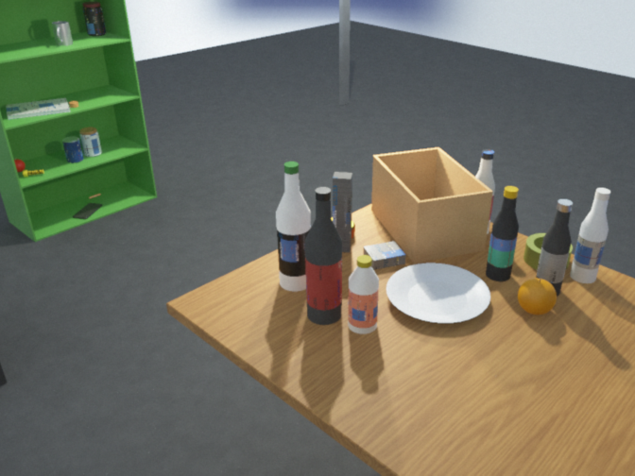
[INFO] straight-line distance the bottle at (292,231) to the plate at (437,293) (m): 0.36
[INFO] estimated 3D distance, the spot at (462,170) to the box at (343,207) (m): 0.35
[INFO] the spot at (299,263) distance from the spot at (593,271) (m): 0.69
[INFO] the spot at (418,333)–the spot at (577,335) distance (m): 0.34
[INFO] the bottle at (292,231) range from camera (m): 1.36
